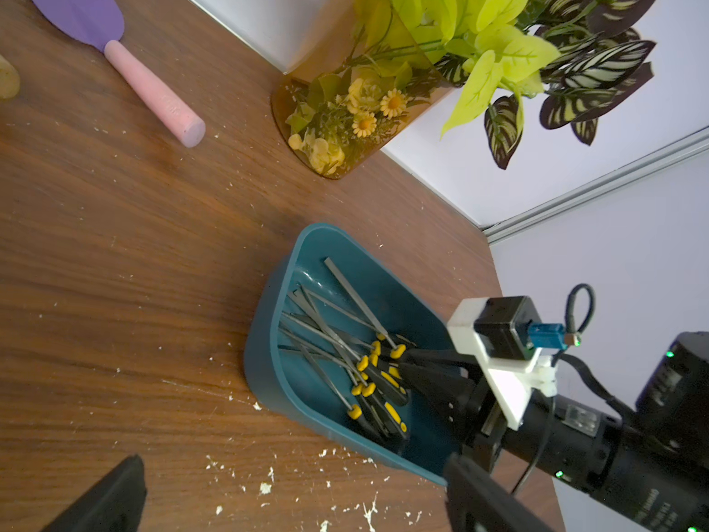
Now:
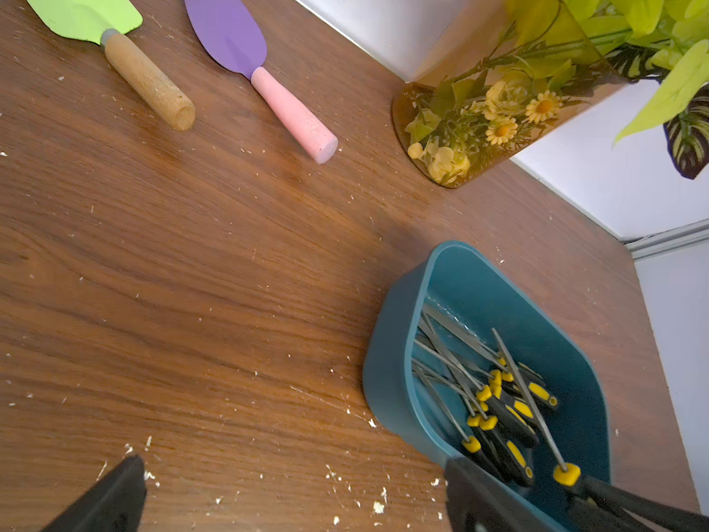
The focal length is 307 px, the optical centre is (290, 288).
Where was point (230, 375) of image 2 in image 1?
[83, 376]
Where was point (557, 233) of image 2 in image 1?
[428, 220]
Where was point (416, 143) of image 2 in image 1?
[295, 134]
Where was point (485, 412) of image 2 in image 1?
[365, 381]
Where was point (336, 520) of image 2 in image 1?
[218, 510]
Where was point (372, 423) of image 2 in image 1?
[257, 406]
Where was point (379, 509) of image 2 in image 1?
[266, 490]
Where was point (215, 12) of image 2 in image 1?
out of view
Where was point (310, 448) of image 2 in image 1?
[186, 441]
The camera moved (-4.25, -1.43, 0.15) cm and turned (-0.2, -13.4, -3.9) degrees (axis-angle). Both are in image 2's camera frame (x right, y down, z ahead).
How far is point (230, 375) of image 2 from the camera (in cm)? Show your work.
Match in image 1: (83, 376)
Lens distortion: small, but non-square pixels can throw off triangulation
Estimated depth: about 21.8 cm
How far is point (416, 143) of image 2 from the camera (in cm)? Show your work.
Match in image 1: (295, 134)
Lens distortion: small, but non-square pixels can throw off triangulation
Estimated depth: about 36.5 cm
